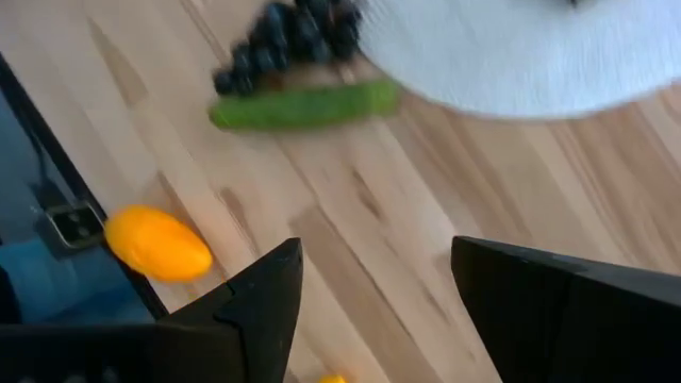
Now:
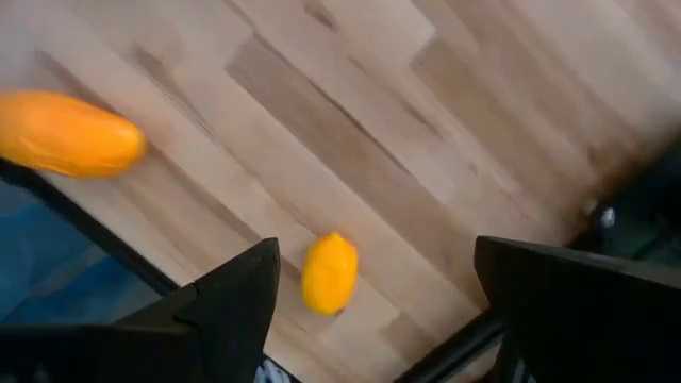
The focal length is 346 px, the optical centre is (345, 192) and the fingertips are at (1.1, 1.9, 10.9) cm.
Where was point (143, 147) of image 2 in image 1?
[211, 270]
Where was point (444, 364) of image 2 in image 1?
out of view
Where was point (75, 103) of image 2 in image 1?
[173, 227]
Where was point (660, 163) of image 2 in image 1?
out of view
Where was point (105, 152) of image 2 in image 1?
[184, 269]
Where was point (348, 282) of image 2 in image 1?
out of view
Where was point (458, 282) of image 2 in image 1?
out of view
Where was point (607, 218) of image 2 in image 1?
out of view
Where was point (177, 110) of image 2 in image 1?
[244, 242]
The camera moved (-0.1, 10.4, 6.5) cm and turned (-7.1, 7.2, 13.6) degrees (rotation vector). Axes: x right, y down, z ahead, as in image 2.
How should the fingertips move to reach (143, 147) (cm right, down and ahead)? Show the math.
Match in image 1: (211, 270)
Lens distortion: small
With the camera's turn undone = (211, 270) rotated by (7.1, -7.2, -13.6) degrees = (181, 264)
Parallax in y = 264 − 147 = 117 px
Pixels from centre = 264 − 192 = 72 px
Depth = (focal length × move down − pixels from centre × move ahead) / parallax = (346 × 10.4 − 72 × 6.5) / 117 = (3598.4 − 468) / 117 = 3130.4 / 117 = 26.8 cm
Right of the camera ≈ -15.9 cm
Down from the camera ≈ -3.6 cm
From the fingertips = (right, down, depth) − fingertips = (-15.9, -3.6, 26.8) − (1.1, 1.9, 10.9) = (-17.0, -5.5, 15.9) cm
Between the fingers? no
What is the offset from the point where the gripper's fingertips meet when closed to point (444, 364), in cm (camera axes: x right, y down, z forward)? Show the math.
Match in image 1: out of view, so can't triangulate
Estimated depth ≈ 31.8 cm
Right of the camera = (x − centre x) × depth / focal length = (444 − 345) × 31.8 / 346 = 9.1 cm
Down from the camera = (y − centre y) × depth / focal length = (364 − 192) × 31.8 / 346 = 15.8 cm
From the fingertips = (right, down, depth) − fingertips = (9.1, 15.8, 31.8) − (1.1, 1.9, 10.9) = (8.0, 13.9, 20.9) cm
Between the fingers? no
